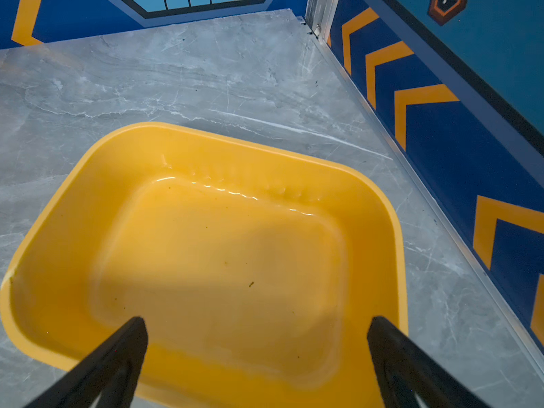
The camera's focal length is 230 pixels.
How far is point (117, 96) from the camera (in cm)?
30.4
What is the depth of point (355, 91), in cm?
39.3
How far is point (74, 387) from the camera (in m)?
0.06
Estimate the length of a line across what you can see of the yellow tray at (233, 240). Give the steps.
Real size ≈ 24.6 cm
Edge pixels: (29, 230), (407, 321)
Apparent size = √((407 - 29)² + (321 - 230)²) = 389 px
